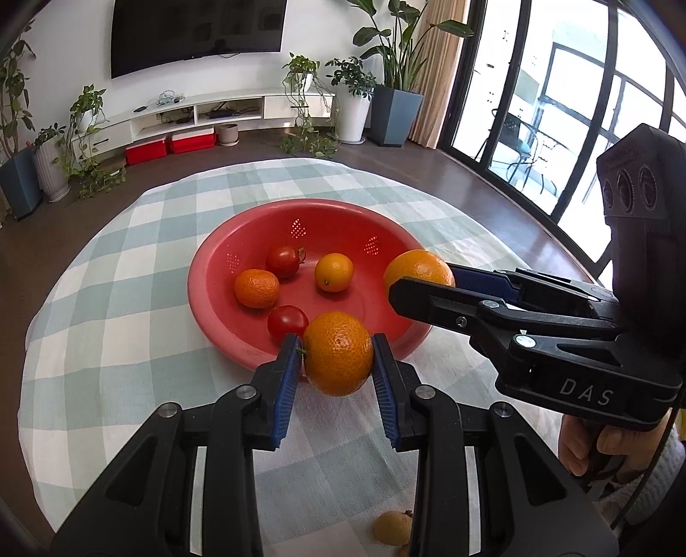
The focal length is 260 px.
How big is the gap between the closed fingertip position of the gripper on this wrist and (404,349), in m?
0.049

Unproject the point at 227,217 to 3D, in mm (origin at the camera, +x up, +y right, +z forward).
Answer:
(75, -139, 324)

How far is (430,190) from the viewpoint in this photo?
5.294 feet

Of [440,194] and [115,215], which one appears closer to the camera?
[115,215]

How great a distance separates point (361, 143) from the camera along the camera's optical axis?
2.060m

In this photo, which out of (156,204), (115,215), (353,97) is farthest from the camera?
(353,97)

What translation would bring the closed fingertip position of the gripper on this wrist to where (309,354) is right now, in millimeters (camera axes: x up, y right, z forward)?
(1, -9, -24)

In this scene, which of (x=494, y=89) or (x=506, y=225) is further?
(x=494, y=89)

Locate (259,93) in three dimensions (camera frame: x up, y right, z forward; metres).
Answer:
(1.278, -0.520, 1.499)

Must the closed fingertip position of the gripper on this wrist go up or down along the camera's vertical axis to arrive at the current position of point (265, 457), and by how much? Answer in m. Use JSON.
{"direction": "down", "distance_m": 0.089}

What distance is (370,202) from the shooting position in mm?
392

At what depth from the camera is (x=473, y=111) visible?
1988 mm

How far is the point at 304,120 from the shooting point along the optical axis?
1.729 meters

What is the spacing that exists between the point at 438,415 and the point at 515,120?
8.554 ft

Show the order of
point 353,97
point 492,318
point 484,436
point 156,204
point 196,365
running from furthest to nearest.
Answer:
point 353,97, point 156,204, point 196,365, point 492,318, point 484,436

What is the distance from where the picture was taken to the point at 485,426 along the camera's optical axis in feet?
0.203

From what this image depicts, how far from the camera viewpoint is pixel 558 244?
1513mm

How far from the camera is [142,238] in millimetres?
272

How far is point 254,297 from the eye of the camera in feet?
0.686

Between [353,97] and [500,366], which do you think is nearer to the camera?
[500,366]

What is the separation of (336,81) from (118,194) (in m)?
1.754

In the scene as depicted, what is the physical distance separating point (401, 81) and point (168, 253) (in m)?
2.196

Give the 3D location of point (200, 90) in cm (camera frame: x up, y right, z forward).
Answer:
(141.9, -102.1, 147.5)

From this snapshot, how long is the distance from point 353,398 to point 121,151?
7.540 ft

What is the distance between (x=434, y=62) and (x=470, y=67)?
0.411 meters

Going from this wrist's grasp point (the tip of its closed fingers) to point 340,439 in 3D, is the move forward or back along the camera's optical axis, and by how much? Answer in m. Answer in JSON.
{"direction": "forward", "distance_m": 0.030}

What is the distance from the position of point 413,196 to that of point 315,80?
1.788 metres
